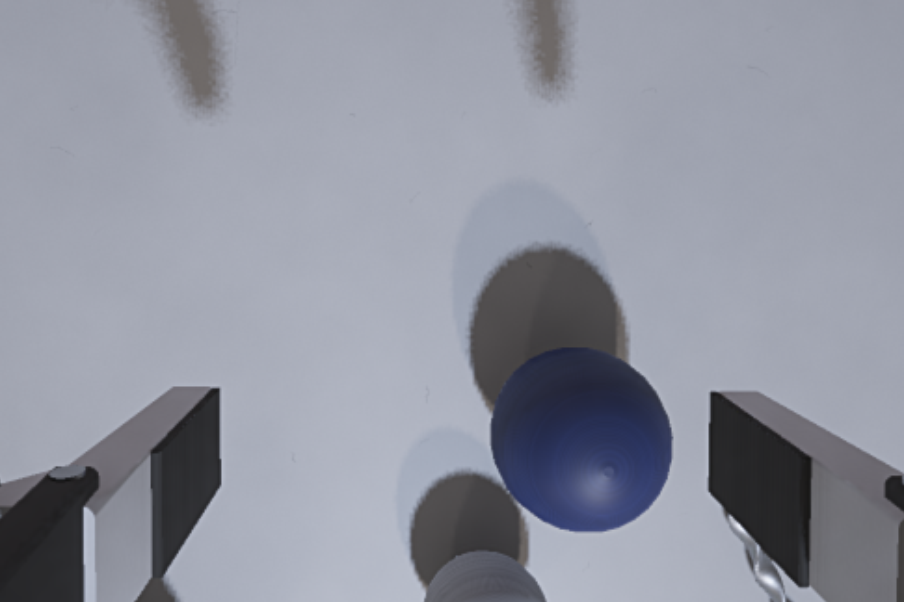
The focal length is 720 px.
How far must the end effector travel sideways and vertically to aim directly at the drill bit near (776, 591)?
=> Before approaching the drill bit near (776, 591), the arm must first move 12.0 centimeters to the right and 9.4 centimeters down.
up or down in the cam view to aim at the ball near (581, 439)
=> The gripper, to aim squarely at the ball near (581, 439), must move in the image down.
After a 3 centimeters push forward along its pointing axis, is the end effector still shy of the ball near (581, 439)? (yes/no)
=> Yes.
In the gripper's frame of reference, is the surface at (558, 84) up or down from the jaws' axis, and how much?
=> The TCP, moving up or down in the tool frame to center on the surface at (558, 84), needs to go 8.8 centimeters up.
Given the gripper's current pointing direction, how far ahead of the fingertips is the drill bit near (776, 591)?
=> Along where the gripper points, the separation between its tips and the drill bit near (776, 591) is 11.0 centimeters.
